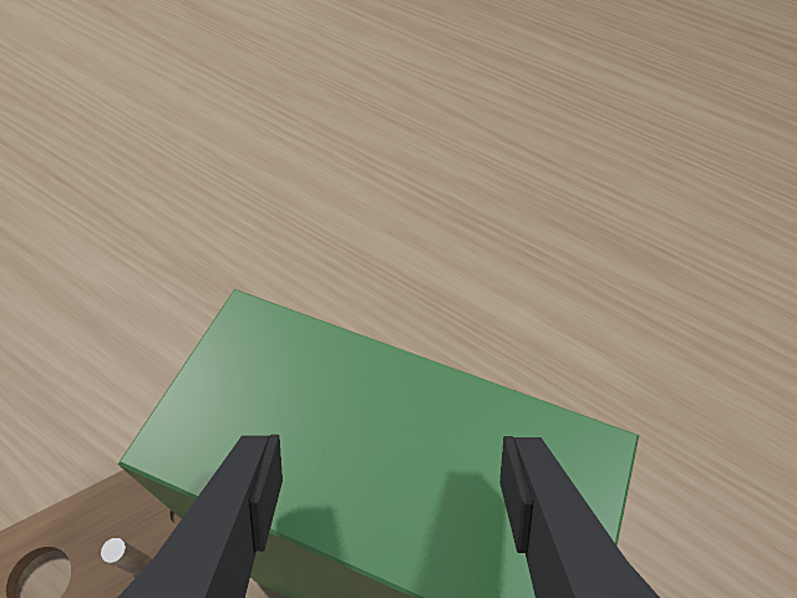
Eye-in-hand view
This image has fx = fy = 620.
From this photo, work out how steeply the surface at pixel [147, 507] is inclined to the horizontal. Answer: ~0 deg
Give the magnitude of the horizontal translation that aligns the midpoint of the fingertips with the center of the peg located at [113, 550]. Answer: ~11.9 centimeters
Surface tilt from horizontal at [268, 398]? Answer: ~0 deg
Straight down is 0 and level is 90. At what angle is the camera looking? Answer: ~33 deg
